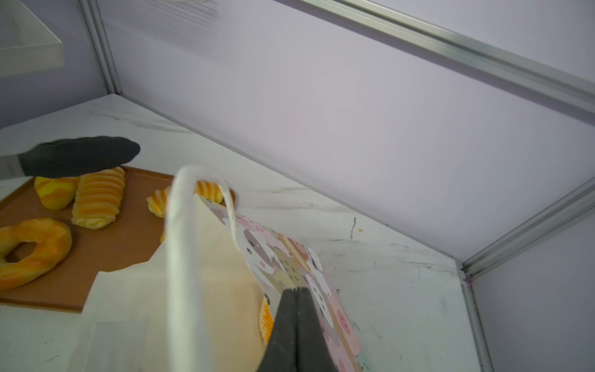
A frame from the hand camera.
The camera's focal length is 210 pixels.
The spot at (468,91) is how far from the camera? Answer in mm. Roughly is fine. Return JSON.
=> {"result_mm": 371}
What's the range from the camera to the spot at (523,113)? Answer in mm. Roughly is fine. Return JSON.
=> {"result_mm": 361}
How far back from the lens is the spot at (242,213)? Answer in mm. Roughly is fine. Return JSON.
=> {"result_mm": 481}
In three-dimensional space, how far apart are the spot at (468,91) and the spot at (51,266)? Answer in mm. Roughly is fine. Return JSON.
=> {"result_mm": 729}
What depth does the camera see the spot at (456,308) at? Answer in mm. Roughly is fine. Return JSON.
=> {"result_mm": 449}
Out of the spot at (51,266) and the spot at (478,139), which one is the farther away? Return JSON.
=> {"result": "spot at (478,139)"}
Tell me the distance between the camera and the spot at (271,22). Answer in mm. Roughly is fine. Return JSON.
=> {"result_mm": 429}
How far does the spot at (242,213) sit from the spot at (456,308)? Answer in mm. Roughly is fine. Return JSON.
=> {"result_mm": 507}
